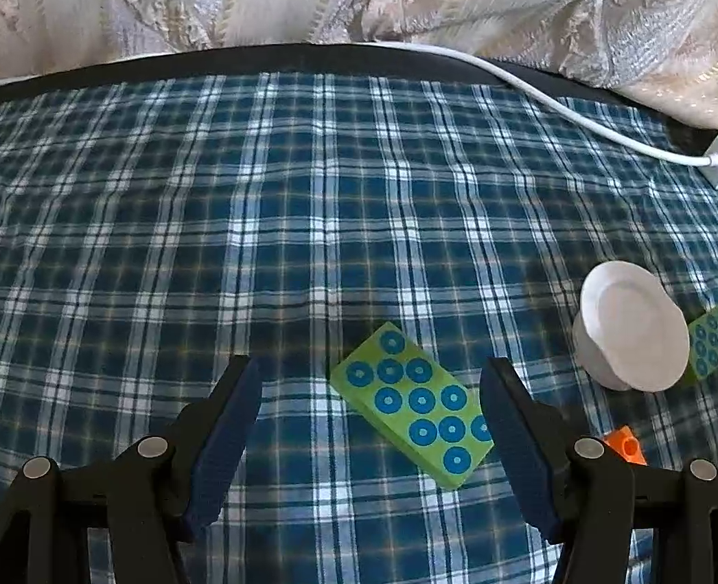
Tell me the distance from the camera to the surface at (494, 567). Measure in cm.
Around 12.4 centimetres.
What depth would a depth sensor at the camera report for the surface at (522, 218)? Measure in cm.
Around 21.2 centimetres.
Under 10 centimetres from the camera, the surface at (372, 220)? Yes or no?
No.
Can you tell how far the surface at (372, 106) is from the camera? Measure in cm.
Around 25.0 centimetres.
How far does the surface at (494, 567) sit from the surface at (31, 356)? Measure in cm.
Around 20.5 centimetres.
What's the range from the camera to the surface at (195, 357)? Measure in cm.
Around 15.7 centimetres.
